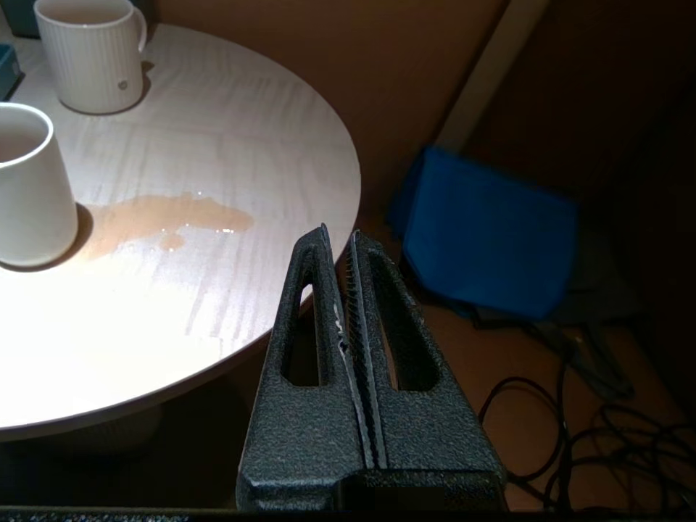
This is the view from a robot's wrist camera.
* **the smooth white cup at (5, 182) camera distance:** 10.8 in
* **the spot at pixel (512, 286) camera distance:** 30.7 in
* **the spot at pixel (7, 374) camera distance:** 11.1 in
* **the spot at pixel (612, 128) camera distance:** 31.7 in
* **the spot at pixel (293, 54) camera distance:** 28.9 in
